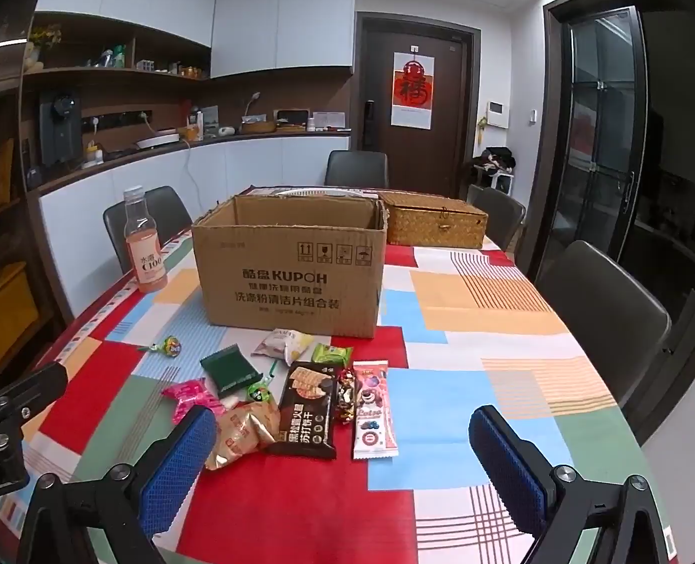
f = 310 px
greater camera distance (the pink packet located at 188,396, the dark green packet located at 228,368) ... dark green packet
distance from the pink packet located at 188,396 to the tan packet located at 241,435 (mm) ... 75
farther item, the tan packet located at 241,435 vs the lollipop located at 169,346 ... lollipop
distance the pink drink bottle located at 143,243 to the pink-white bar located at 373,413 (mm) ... 461
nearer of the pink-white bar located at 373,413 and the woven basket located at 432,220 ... pink-white bar
